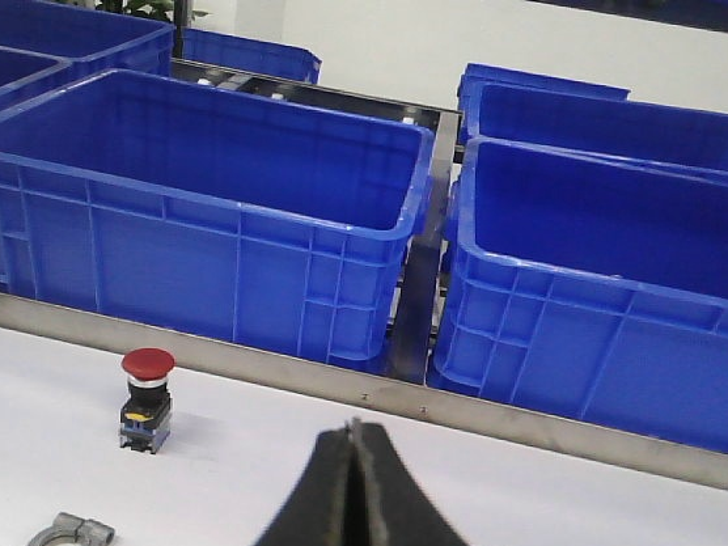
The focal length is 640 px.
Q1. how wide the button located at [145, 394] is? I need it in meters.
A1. It measures about 0.033m.

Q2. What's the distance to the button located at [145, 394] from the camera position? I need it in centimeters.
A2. 49.4cm from the camera.

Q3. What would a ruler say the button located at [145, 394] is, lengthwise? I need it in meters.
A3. Best guess, 0.081m.

